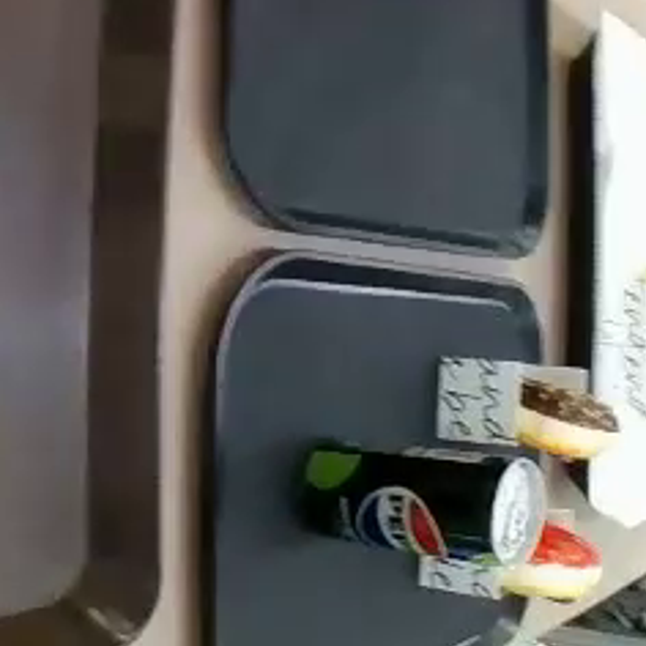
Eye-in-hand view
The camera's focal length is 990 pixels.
| the can at pixel x=433, y=505_width | 5.0 centimetres |
